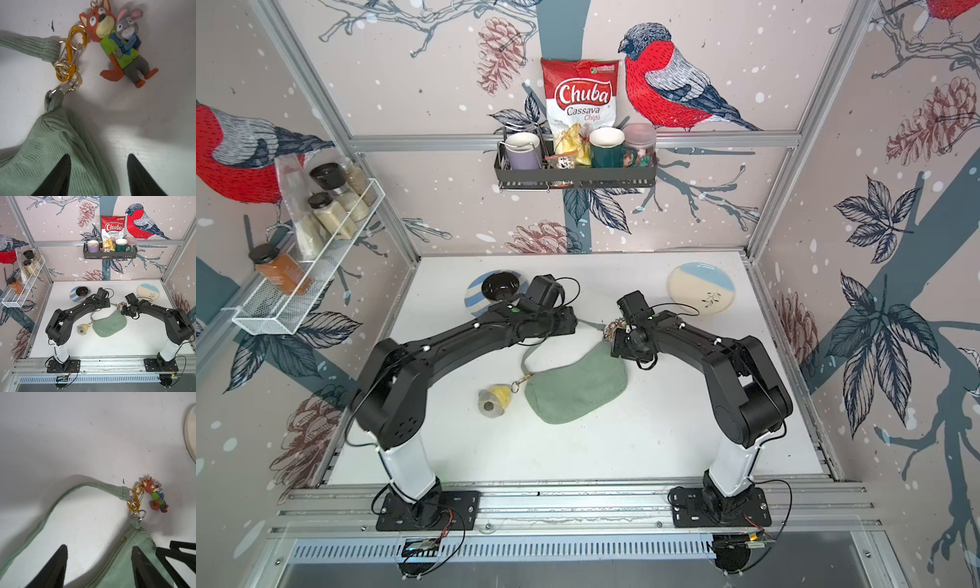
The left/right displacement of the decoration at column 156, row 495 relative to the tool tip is 120mm right.
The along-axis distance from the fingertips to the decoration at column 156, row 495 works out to 139mm.
